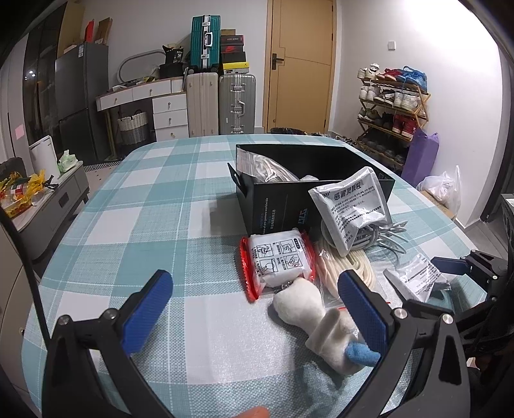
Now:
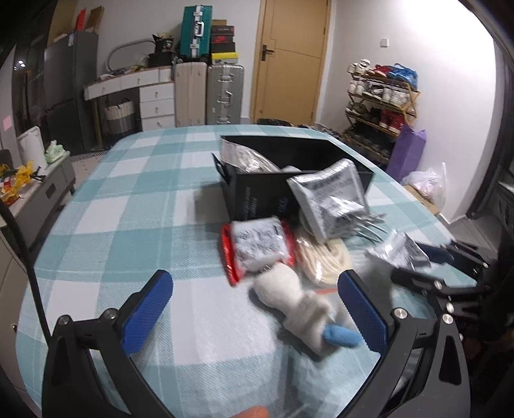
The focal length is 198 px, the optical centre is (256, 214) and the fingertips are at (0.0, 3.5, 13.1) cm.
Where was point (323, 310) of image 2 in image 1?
[346, 327]
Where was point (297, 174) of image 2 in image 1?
[317, 183]
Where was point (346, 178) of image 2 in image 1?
[367, 186]
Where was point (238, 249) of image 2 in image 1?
[256, 263]
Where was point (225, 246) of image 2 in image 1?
[242, 260]
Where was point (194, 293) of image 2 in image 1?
[208, 309]
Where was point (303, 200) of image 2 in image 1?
[324, 211]
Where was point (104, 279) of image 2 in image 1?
[114, 293]
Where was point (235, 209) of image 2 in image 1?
[253, 221]
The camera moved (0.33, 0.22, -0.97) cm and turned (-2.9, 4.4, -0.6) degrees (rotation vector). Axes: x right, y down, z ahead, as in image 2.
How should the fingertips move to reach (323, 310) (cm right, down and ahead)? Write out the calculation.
Same point in image 1: (346, 327)
Lens distortion: too large to triangulate
Depth by eye: about 12.2 cm
Right of the camera: about 4.8 cm
Down from the camera: about 6.8 cm
From the fingertips = (right, down, depth) - fingertips = (4.8, 6.8, 12.2) - (0.0, 3.5, 13.1) = (4.8, 3.3, -0.9) cm
Between the fingers? no
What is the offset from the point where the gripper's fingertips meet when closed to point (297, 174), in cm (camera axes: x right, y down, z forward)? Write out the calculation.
Same point in image 1: (317, 183)
Lens distortion: small
Without the rotation = (317, 183) rotated by (2.9, -4.4, 0.6) degrees = (302, 174)
Shift in x = 302 - 297 = 5 px, too small to triangulate
Depth by eye: about 18.6 cm
Right of the camera: about 4.0 cm
Down from the camera: about -3.8 cm
From the fingertips = (right, down, depth) - fingertips = (4.0, -3.8, 18.6) - (0.0, 3.5, 13.1) = (4.0, -7.3, 5.5) cm
Between the fingers? no
